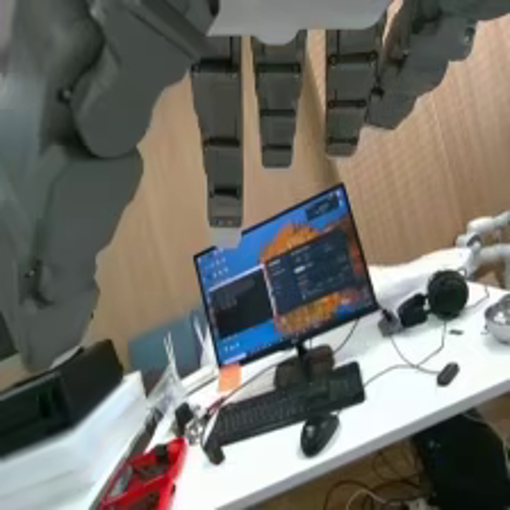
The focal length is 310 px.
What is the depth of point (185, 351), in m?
2.577
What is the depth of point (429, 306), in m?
0.976
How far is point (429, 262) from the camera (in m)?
1.092
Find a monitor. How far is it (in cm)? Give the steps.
Position in the image: (292, 276)
Endpoints: (208, 312), (361, 246)
Size in pixels = √((361 - 208)² + (312 - 246)²) = 167 px
Real size ≈ 53.7 cm
Depth = focal length × real size / size in pixels = 310 × 53.7 / 167 = 99.7 cm
